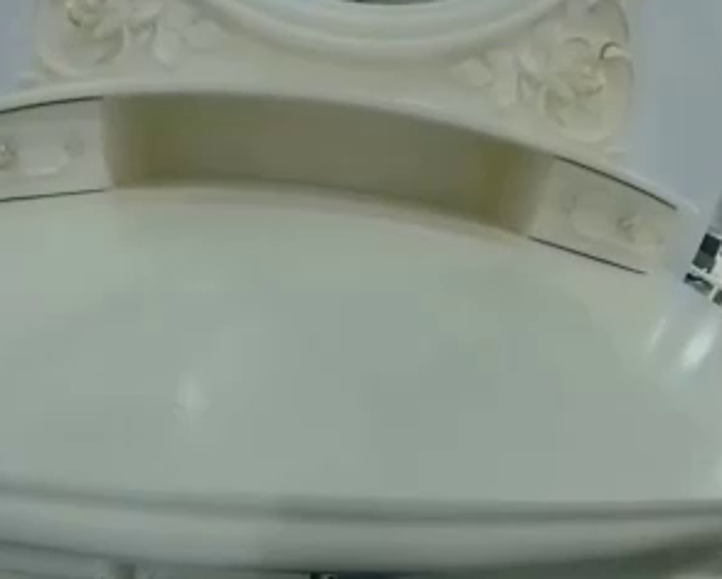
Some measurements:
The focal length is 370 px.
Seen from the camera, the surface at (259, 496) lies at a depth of 6 centimeters.
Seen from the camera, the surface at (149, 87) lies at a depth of 26 centimeters.
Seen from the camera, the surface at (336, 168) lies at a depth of 40 centimeters.
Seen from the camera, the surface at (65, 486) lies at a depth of 5 centimeters.
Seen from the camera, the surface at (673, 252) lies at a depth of 53 centimeters.
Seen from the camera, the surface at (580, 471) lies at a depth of 8 centimeters.
